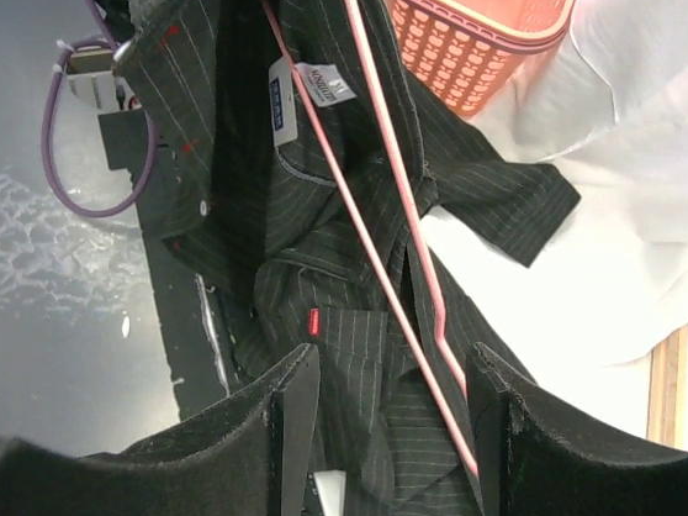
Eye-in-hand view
Question: Would cropping away the right half of this picture keep the part of the laundry basket at (x=465, y=45) in view?
Answer: no

Question: If this photo were printed mirror-reversed across a two-page spread, which page would the laundry basket at (x=465, y=45) be on, left or right?
Answer: left

